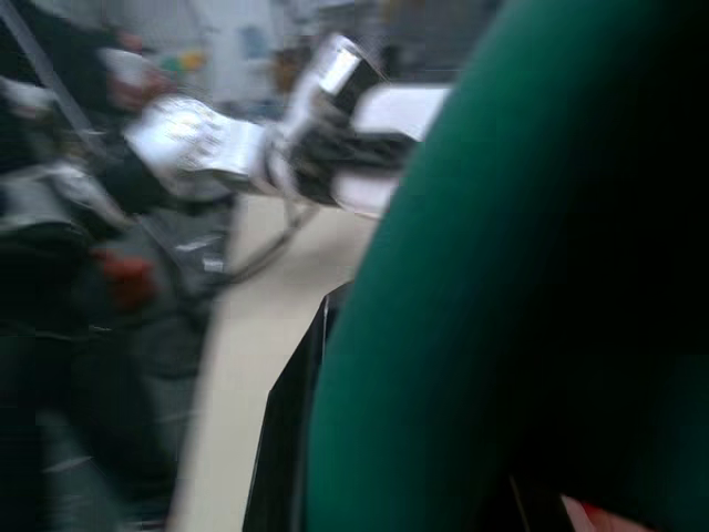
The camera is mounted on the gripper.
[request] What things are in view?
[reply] A large green curved object, a white and black robot arm, a pale tabletop, a black angular object and a blurry background
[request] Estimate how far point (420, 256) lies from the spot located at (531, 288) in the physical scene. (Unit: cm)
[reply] The distance is about 1.5 cm.
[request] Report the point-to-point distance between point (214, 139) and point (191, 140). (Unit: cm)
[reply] Roughly 1.8 cm.
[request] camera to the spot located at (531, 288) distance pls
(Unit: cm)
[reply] The depth is 5.7 cm.
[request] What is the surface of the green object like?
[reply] It looks smooth and plain, with no visible markings.
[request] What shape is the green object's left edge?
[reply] Smoothly curved
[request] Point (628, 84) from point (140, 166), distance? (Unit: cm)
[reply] My estimate is 35.9 cm.
